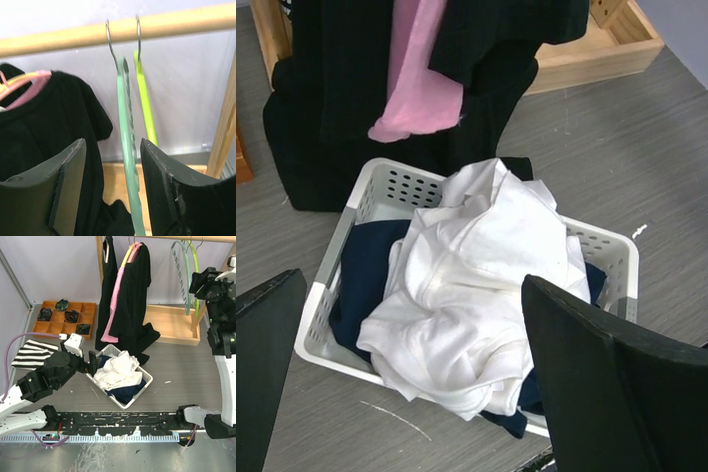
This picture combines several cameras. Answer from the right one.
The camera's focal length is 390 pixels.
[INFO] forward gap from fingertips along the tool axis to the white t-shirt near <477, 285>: 9.4 centimeters
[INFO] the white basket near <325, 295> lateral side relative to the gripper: left
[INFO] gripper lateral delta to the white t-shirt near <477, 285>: 5.2 centimeters right
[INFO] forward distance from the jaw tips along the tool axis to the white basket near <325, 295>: 9.9 centimeters
